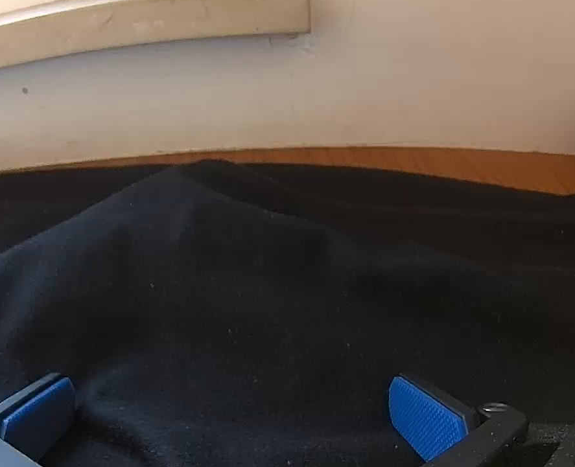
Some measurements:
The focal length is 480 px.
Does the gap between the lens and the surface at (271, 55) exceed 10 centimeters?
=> Yes.
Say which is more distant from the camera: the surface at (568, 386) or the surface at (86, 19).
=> surface at (86, 19)
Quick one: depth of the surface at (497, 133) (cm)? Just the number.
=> 32.7
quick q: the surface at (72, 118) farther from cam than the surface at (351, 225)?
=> Yes.
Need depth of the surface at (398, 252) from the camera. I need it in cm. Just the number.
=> 17.6
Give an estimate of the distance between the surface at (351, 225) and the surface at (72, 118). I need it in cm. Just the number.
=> 21.7
